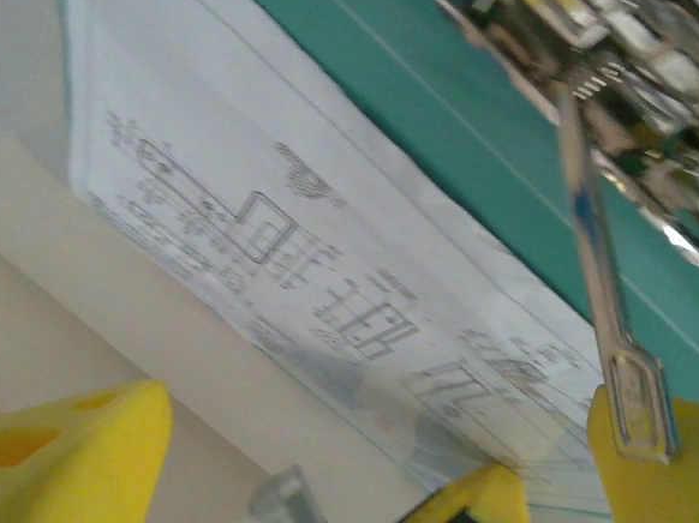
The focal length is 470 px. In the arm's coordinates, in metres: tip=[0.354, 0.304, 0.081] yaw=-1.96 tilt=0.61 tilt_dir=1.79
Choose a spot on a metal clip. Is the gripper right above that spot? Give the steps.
Metal clip: pixel (617, 43)
Going straight down, the gripper lands at: (492, 215)
Offset right in the image ≈ 0.016 m
Offset up in the image ≈ 0.055 m
Image right, in the arm's axes = (cos(yaw), sin(yaw)) = (cos(-1.96), sin(-1.96)) = (-0.379, -0.925)
Image up, in the arm's axes = (-sin(yaw), cos(yaw)) = (0.925, -0.379)
Move = offset right × image right + offset up × image up = 0.016 × (-0.379, -0.925) + 0.055 × (0.925, -0.379) = (0.045, -0.036) m
Target = tip + move = (0.354, 0.304) + (0.045, -0.036) = (0.399, 0.268) m
Length of the move = √(0.045² + (-0.036)²) = 0.058 m
Lined up (within 0.02 m)? 0.058 ≥ 0.02, so no
